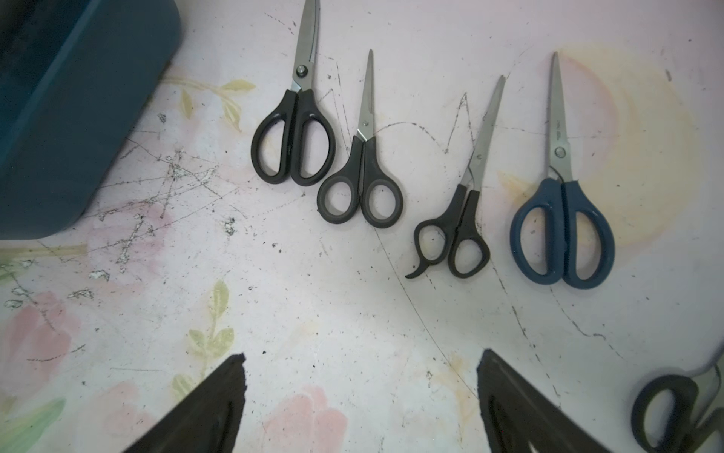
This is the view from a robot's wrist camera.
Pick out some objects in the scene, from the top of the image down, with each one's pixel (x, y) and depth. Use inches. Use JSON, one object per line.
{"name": "black-handled scissors", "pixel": [298, 107], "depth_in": 8.1}
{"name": "black-handled scissors", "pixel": [362, 172], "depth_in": 7.8}
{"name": "blue-handled scissors", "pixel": [560, 196], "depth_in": 7.0}
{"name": "black-handled scissors", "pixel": [457, 224], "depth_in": 7.3}

